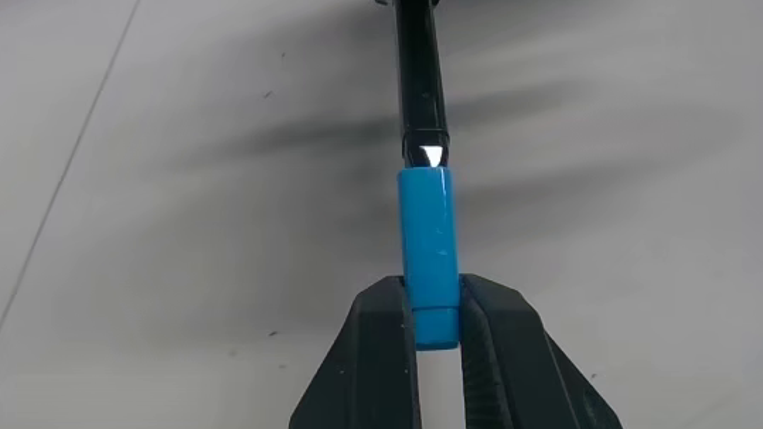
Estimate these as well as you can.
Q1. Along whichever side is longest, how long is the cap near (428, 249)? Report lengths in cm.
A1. My estimate is 3.4 cm.

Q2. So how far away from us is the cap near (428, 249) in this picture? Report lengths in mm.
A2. It's roughly 100 mm from the lens.

